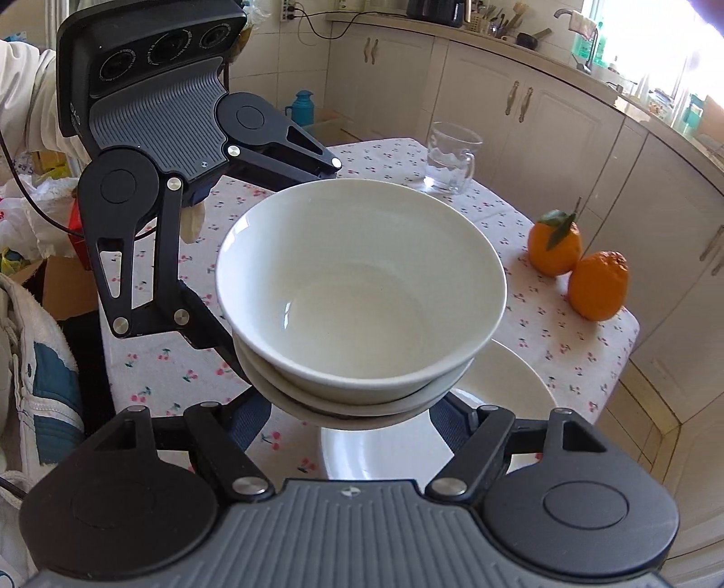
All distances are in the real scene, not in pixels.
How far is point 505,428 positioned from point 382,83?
1.74 metres

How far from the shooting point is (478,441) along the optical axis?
7.3cm

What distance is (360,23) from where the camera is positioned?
4.136 ft

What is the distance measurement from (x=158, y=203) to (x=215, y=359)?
0.16 m

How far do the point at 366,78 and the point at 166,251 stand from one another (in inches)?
70.18

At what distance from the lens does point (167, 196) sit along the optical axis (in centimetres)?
13.3

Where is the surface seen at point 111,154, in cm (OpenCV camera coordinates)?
(-11.1, -7.2, 11.4)

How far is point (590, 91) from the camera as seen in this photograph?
65.7 centimetres

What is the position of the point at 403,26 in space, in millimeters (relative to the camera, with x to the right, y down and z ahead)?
(234, -1250, 1073)

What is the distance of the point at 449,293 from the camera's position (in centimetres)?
13.5

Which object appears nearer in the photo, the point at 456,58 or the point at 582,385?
the point at 582,385

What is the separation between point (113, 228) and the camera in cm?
11.5

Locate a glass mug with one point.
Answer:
[450, 158]

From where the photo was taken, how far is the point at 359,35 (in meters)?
1.31

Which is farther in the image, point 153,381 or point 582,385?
point 582,385

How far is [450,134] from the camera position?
0.46m

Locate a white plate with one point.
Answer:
(512, 389)

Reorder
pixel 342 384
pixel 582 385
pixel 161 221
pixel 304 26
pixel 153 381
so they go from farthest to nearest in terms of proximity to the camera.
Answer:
pixel 304 26 > pixel 582 385 > pixel 153 381 > pixel 161 221 > pixel 342 384

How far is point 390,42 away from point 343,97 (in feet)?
1.67
